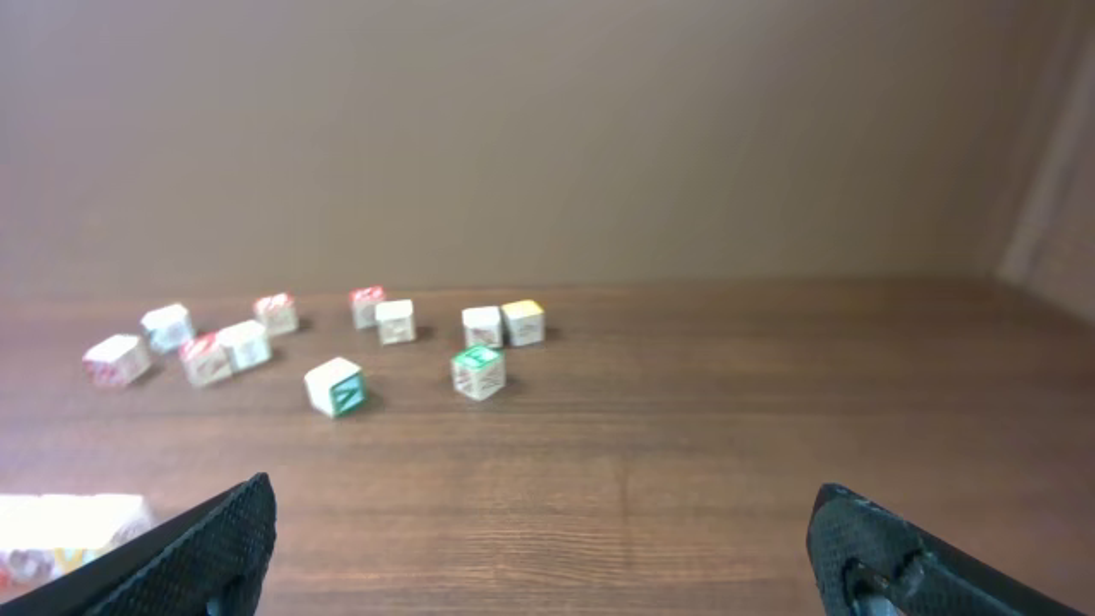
To end up at the bee cube at (165, 324), should the airplane cube at (332, 379) be nudged left or right? left
The pale block at (115, 360) is where the airplane cube at (332, 379) has to end up. Which way does it move, left or right? left
Is the width of the airplane cube at (332, 379) smaller than 6 cm? Write 1 for yes and 0 for no. 1
